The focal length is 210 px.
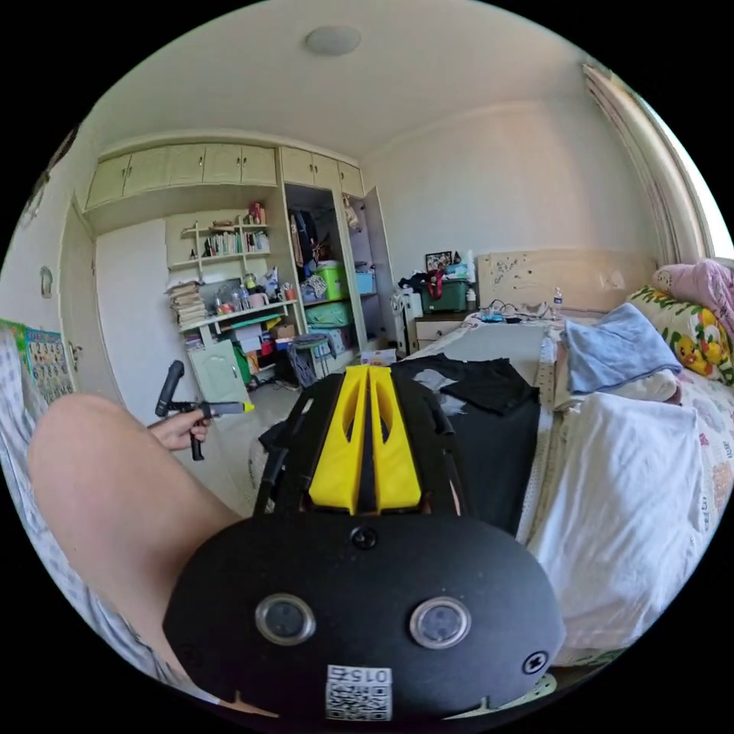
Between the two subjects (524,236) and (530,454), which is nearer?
(530,454)

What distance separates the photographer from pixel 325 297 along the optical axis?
366.3cm

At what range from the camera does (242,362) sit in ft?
9.74

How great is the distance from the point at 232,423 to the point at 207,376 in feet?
2.38

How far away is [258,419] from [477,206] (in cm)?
448.9

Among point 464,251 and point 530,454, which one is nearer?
point 530,454

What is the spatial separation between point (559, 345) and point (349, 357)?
353.8 cm

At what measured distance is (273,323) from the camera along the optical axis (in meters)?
3.46

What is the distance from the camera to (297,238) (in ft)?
9.97

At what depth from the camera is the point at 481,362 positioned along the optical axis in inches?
41.91

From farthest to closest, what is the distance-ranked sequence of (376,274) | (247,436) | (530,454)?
(376,274)
(247,436)
(530,454)

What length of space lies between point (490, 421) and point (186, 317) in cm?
323.8

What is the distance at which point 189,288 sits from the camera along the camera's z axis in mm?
2117

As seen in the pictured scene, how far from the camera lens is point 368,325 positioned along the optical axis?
474.7cm

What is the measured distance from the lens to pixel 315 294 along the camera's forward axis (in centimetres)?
351.6

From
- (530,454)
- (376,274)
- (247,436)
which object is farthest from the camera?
(376,274)

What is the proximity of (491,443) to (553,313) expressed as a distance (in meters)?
2.55

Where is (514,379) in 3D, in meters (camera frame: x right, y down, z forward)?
(0.621, 0.035, 0.798)

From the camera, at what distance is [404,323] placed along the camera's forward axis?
3.45 metres

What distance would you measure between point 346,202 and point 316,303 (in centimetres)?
221.2

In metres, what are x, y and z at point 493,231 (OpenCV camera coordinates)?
(1.912, -2.146, 2.582)

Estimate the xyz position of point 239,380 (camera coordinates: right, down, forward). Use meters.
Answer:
(-1.849, 0.129, 2.769)
